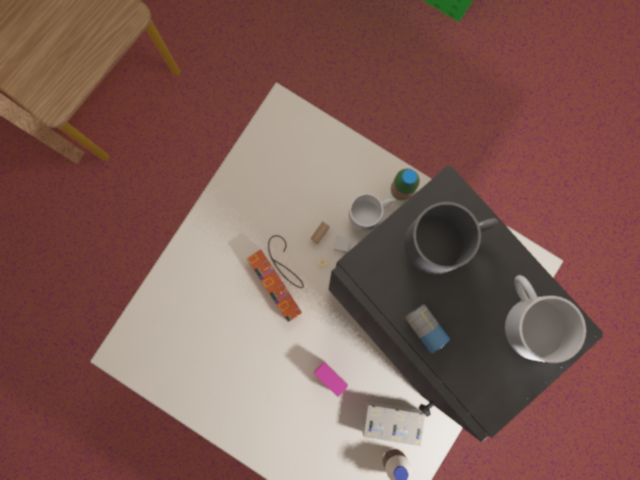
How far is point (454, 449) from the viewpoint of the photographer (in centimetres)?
232.2

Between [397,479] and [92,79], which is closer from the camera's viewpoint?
[397,479]

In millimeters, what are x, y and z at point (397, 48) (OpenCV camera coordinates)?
(268, -662, 2475)

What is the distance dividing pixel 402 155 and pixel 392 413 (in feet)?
3.68

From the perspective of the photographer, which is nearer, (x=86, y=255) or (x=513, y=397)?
(x=513, y=397)

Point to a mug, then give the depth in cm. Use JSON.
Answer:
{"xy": [444, 238], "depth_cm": 103.1}

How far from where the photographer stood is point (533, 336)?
1.01 m

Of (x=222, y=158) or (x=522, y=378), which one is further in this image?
(x=222, y=158)

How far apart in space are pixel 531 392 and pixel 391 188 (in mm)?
728

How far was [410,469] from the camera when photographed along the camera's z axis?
1487mm

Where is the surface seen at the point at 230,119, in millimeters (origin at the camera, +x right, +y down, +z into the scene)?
(-306, -412, 2448)

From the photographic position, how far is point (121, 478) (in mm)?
2315

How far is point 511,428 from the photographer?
2.33 m

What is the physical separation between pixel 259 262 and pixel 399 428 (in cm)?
47.3

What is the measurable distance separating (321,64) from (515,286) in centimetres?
163.5

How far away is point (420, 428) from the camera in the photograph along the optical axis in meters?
1.53

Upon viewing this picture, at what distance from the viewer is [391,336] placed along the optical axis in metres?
1.02

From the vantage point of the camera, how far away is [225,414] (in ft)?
5.29
